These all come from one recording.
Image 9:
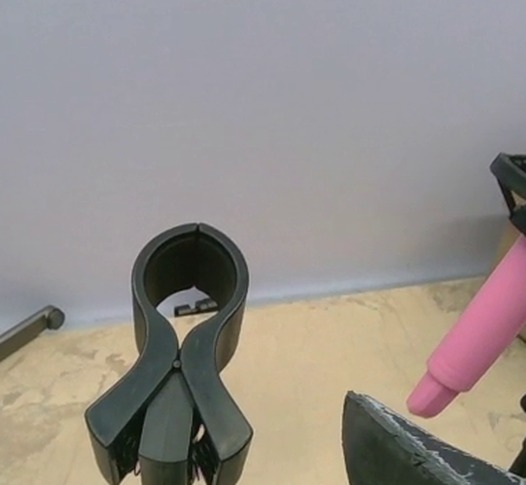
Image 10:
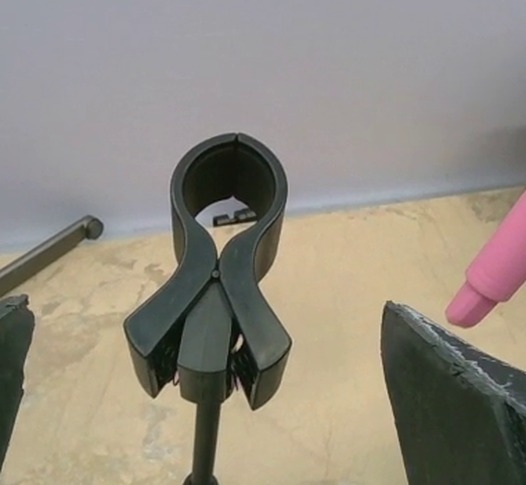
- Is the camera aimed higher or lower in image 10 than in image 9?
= lower
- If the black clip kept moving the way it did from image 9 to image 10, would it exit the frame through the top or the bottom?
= the top
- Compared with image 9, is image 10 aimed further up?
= no
